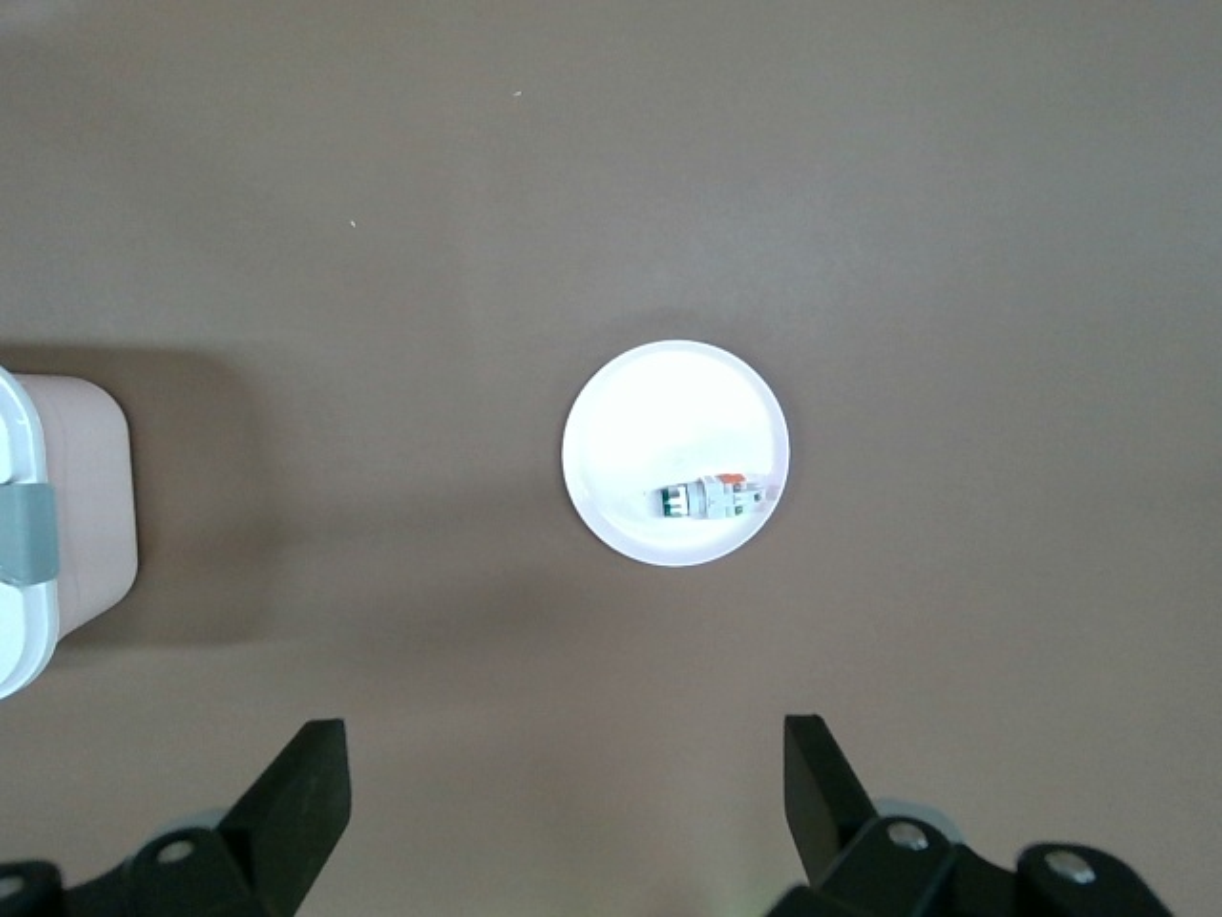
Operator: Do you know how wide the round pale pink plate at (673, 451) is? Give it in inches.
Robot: 7.3 in
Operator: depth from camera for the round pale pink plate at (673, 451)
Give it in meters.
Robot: 0.615 m
